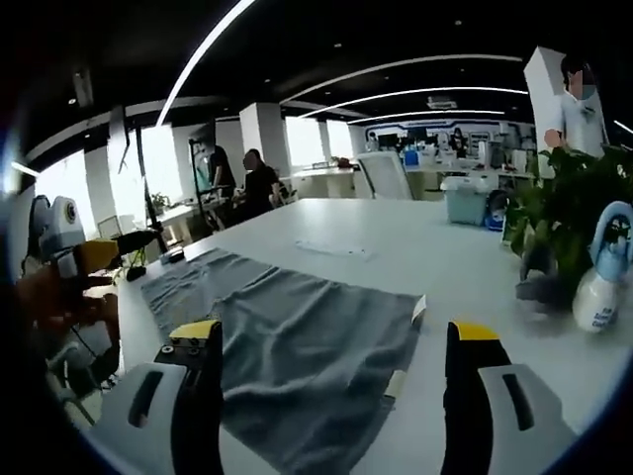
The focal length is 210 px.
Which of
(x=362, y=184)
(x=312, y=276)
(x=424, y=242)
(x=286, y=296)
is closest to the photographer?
(x=286, y=296)

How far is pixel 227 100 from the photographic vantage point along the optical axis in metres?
3.334

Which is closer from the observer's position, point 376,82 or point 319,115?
point 376,82

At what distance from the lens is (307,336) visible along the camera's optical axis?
0.286m

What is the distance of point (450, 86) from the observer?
3.371m

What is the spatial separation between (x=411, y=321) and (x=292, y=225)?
647 millimetres

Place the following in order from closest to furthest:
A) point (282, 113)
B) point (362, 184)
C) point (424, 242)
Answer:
point (424, 242)
point (362, 184)
point (282, 113)

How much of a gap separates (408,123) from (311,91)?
11.137 feet

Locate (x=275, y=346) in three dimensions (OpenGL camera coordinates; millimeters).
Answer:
(-78, -171, -268)

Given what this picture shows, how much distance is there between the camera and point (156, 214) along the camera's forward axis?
225.5 cm

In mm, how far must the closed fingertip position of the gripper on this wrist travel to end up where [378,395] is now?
148

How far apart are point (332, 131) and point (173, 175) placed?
4.464 metres

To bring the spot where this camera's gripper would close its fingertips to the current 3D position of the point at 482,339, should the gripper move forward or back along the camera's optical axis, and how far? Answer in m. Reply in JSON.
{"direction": "back", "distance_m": 0.057}

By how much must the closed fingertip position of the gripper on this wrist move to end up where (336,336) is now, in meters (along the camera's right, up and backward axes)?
(0.001, -0.101, -0.153)

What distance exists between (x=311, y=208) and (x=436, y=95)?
589.2 centimetres

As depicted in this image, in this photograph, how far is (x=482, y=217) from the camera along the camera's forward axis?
556 millimetres

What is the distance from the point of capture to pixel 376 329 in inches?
11.18

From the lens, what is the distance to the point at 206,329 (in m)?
0.085

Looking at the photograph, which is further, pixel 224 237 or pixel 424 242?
pixel 224 237

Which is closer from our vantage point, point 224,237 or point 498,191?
point 498,191

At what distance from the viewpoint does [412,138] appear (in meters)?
4.982

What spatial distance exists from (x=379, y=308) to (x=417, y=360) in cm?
12.4

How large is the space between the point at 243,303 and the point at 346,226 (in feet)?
1.527

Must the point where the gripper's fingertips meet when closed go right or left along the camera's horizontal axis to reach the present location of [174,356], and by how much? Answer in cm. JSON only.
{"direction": "left", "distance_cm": 7.8}

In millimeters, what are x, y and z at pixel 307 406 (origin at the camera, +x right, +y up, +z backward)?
(-24, -200, -175)

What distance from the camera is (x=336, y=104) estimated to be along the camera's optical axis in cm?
502.5

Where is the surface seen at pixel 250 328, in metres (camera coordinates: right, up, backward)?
(-0.130, -0.163, -0.308)
